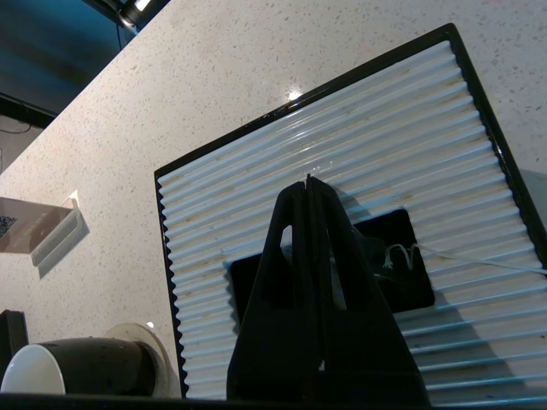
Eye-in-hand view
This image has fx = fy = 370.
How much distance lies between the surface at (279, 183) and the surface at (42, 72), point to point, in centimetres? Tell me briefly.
As the crow flies, the surface at (279, 183) to the surface at (42, 72) is 177.0 cm.
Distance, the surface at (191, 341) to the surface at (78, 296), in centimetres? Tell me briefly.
distance from the surface at (191, 341) to the surface at (78, 296) is roughly 34.7 cm
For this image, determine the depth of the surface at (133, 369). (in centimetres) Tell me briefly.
The depth of the surface at (133, 369) is 32.4 cm.
